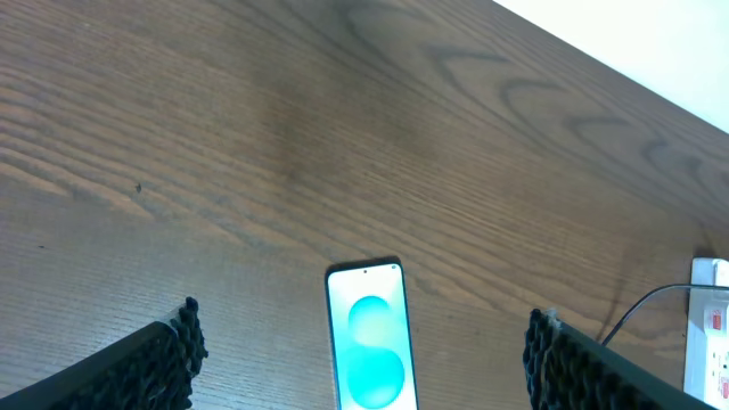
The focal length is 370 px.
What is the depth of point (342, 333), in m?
0.330
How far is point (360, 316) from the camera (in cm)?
33.6
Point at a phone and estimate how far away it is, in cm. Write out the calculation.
Location: (366, 283)
Opposite edges: (332, 340), (409, 332)
Size in the image = √((409 − 332)² + (340 − 332)²) = 77 px
True size ≈ 7.3 cm
Depth = focal length × true size / size in the image = 370 × 7.3 / 77 = 35.1 cm
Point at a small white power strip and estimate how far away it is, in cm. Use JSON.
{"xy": [707, 336], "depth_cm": 46.5}
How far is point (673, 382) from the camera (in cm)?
47.0
